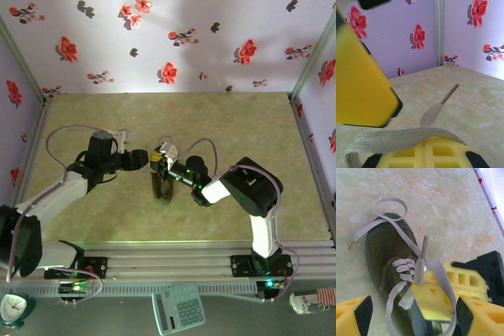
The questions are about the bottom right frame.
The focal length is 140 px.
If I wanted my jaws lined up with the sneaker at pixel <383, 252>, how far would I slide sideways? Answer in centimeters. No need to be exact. 5 cm left
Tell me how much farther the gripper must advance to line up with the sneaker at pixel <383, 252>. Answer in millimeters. 125 mm
